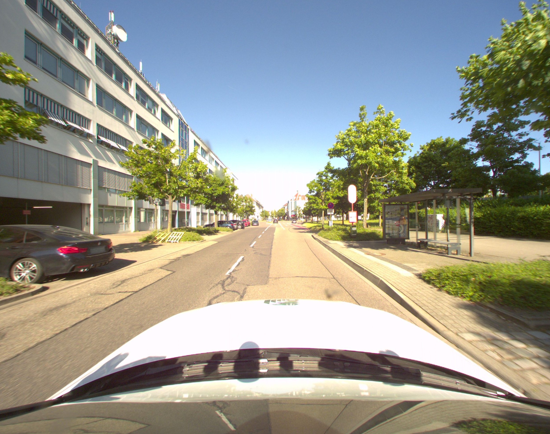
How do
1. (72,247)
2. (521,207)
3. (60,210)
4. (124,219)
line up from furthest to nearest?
(124,219) → (60,210) → (521,207) → (72,247)

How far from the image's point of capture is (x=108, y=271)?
656 centimetres

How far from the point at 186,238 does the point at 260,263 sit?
926cm

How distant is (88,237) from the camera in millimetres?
6098

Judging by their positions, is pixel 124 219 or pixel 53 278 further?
pixel 124 219

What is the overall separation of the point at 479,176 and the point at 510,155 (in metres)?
3.89

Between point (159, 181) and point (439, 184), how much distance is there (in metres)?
31.9

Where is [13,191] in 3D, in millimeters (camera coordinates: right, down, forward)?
(-15959, -1512, 13305)

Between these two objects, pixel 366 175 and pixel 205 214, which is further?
pixel 205 214

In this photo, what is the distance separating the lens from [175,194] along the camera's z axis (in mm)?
16264

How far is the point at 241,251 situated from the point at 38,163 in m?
16.0

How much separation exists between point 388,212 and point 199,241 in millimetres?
11926

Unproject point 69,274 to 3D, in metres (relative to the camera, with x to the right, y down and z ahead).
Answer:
(-5.69, 1.58, 6.00)

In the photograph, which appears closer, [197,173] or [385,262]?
[385,262]

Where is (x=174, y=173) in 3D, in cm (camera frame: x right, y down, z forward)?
(-694, -298, 1491)

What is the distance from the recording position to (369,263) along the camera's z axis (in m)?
6.37

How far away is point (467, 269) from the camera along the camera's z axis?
3985mm

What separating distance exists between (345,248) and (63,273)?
9936mm

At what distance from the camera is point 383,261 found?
6.50 metres

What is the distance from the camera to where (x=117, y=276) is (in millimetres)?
6092

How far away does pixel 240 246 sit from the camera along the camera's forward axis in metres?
11.8

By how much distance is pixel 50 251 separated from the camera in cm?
521

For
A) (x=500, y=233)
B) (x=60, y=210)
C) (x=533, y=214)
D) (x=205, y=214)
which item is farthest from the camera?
(x=205, y=214)
